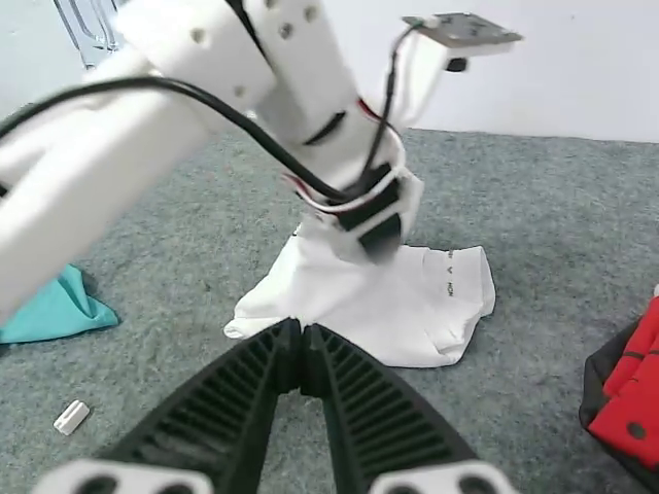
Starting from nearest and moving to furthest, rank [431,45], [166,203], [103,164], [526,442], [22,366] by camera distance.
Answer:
[103,164]
[431,45]
[526,442]
[22,366]
[166,203]

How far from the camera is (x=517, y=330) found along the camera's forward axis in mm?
348

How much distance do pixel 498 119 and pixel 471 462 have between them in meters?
0.544

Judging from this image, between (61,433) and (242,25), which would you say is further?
(61,433)

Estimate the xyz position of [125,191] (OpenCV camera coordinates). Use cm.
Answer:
(-7.1, -1.8, 15.3)

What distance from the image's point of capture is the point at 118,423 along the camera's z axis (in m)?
0.324

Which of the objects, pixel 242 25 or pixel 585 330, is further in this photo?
pixel 585 330

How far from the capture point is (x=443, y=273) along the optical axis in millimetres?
387

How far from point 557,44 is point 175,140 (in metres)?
0.470

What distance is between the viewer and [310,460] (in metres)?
0.292

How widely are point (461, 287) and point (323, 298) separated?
0.365 ft

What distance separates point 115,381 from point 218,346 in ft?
0.255

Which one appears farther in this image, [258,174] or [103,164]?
[258,174]

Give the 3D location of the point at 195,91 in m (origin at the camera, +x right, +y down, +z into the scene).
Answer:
(-0.046, -0.049, 0.147)

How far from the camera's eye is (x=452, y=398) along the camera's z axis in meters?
0.313

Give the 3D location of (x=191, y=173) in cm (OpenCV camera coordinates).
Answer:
(-17.7, -8.8, 55.4)

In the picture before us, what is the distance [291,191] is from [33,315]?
26.3 cm

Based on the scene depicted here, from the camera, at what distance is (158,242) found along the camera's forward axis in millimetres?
464

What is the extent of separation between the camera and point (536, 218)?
438mm

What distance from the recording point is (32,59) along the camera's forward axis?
695 mm

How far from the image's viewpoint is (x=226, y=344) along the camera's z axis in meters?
0.363

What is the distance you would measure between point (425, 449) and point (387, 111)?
150 millimetres

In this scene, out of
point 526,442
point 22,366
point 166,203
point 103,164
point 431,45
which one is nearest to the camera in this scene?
point 103,164
